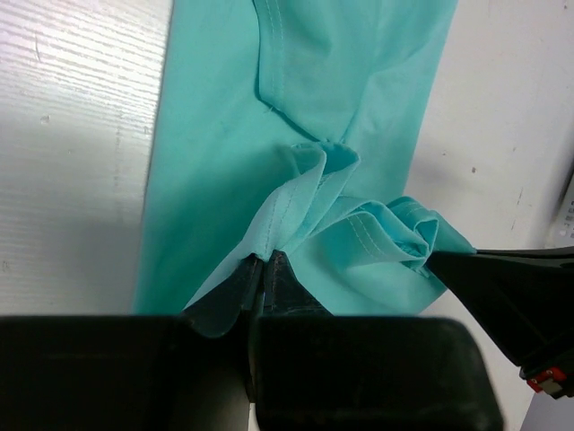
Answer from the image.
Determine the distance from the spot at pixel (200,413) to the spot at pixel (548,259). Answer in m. 0.225
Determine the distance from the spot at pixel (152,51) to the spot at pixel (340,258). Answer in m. 0.162
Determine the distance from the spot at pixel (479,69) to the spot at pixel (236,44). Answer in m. 0.251
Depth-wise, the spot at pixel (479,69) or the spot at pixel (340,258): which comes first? spot at pixel (340,258)
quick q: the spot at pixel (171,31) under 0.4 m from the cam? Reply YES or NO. YES.
